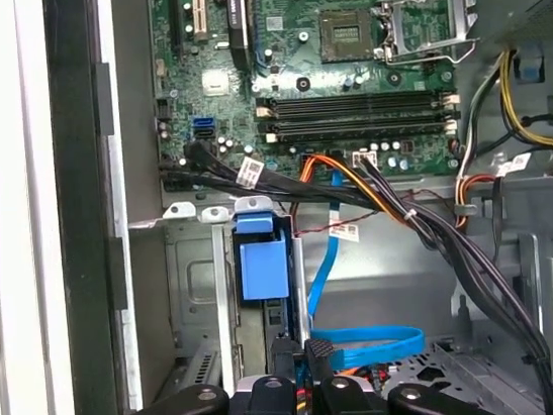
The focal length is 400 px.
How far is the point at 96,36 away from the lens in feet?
0.56

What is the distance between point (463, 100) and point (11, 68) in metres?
0.39

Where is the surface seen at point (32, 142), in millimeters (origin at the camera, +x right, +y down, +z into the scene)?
(-210, -56, 340)

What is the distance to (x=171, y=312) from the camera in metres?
0.34

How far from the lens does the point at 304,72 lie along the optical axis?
32.6 centimetres

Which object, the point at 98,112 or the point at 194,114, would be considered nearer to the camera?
the point at 98,112

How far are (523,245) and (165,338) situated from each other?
0.30 meters

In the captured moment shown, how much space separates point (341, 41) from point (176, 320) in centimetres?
26.9

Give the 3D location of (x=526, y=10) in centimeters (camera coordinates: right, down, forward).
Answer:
(15.6, -12.3, 24.8)

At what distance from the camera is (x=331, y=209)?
0.935 feet

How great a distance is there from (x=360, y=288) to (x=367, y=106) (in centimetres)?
15.3

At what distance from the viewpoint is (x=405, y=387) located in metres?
0.11

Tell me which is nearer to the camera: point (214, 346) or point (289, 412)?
point (289, 412)

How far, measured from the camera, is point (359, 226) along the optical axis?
0.35m

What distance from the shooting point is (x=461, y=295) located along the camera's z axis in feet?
0.95

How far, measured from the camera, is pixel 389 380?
294 mm

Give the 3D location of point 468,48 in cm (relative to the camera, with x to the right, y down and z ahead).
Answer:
(15.0, -12.4, 31.1)

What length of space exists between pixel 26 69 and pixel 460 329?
1.435 ft

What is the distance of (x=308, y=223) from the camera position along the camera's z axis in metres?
0.29

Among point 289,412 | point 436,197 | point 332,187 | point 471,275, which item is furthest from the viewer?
point 436,197

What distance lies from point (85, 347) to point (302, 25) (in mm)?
280

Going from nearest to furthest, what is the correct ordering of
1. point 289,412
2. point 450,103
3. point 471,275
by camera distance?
1. point 289,412
2. point 471,275
3. point 450,103

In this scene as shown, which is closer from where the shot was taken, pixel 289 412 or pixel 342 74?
pixel 289 412
